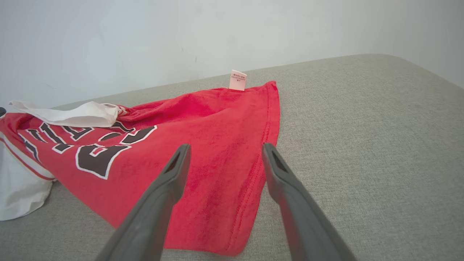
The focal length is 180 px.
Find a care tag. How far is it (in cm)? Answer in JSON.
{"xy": [237, 83], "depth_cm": 29.0}
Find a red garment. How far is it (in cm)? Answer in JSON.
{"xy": [223, 120], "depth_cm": 22.6}
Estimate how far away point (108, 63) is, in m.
0.587
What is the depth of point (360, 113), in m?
0.232
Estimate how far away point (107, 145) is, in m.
0.192
